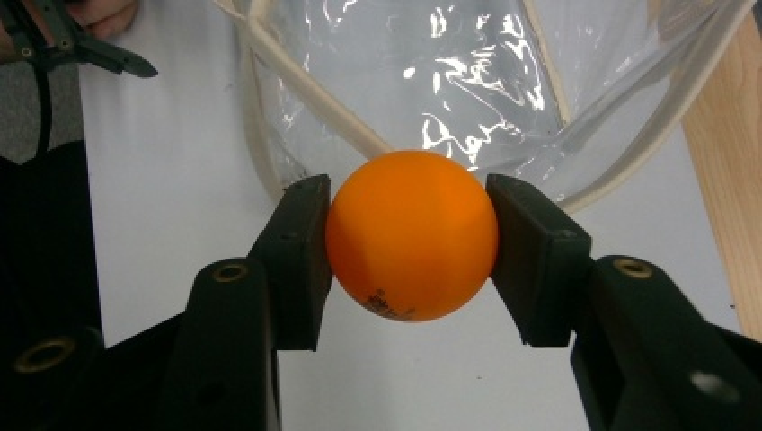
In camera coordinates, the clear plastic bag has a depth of thirty-one centimetres.
